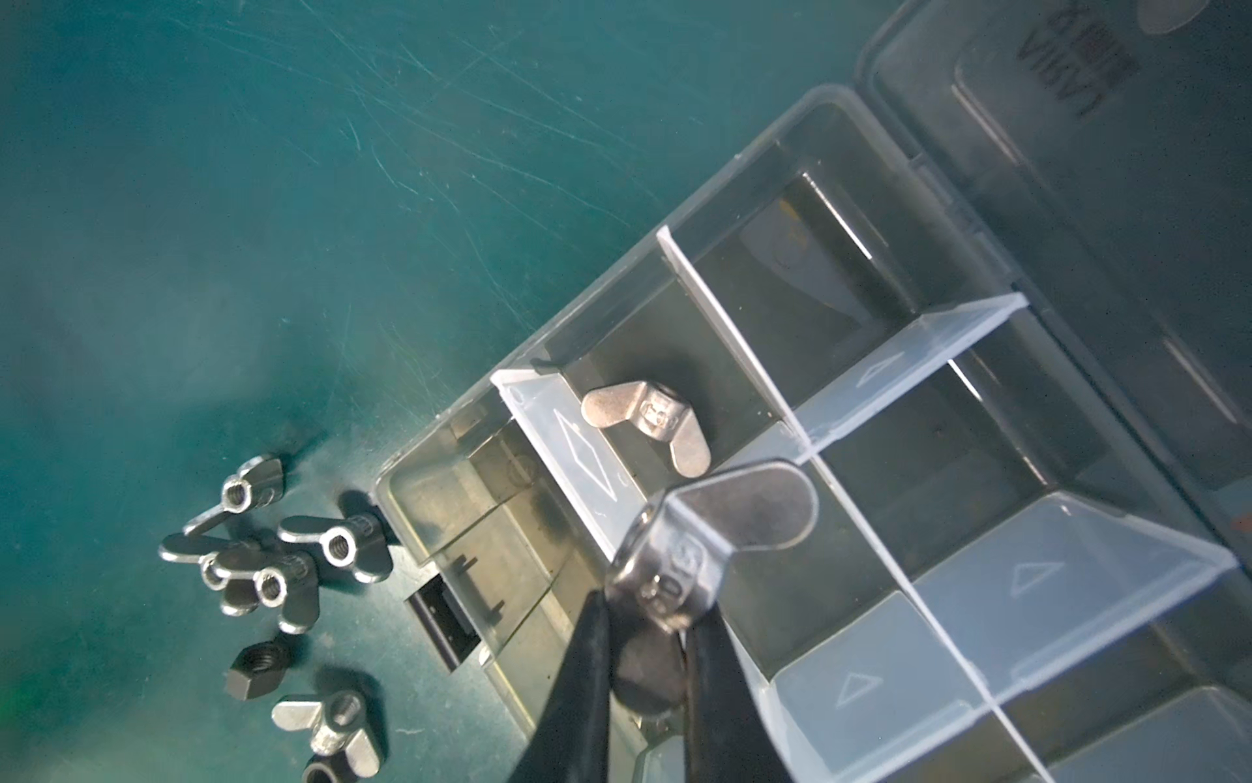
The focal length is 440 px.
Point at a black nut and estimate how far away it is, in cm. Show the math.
Position in the image: (263, 661)
Endpoints: (236, 658), (279, 683)
Size in pixels = sqrt((279 - 236)^2 + (683 - 658)^2) = 50 px
Real size ≈ 2.3 cm
Distance from the camera = focal length * real size / size in pixels = 440 * 2.3 / 50 = 20.2 cm
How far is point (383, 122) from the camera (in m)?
0.208
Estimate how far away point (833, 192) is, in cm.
16.5
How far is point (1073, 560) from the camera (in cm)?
12.5
